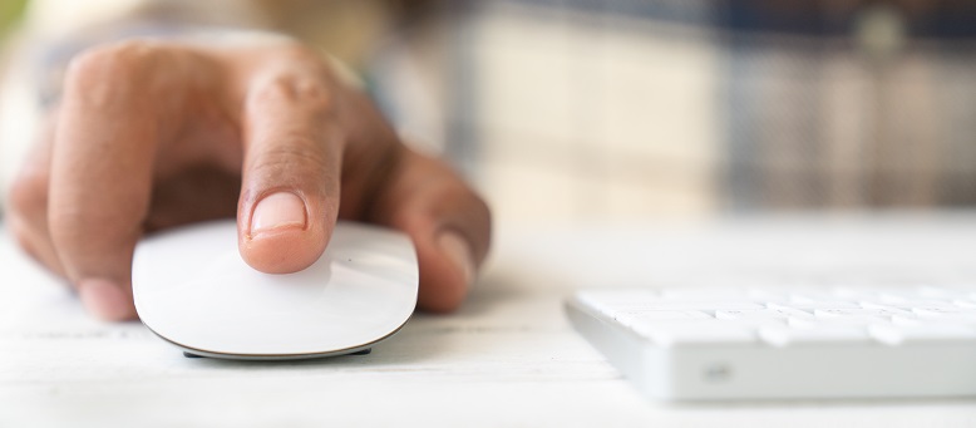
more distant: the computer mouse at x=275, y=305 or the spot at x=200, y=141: spot at x=200, y=141
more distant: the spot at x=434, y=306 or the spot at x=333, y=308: spot at x=434, y=306
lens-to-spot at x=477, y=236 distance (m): 0.341
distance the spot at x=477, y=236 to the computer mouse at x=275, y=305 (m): 0.099
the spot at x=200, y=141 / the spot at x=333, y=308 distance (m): 0.094
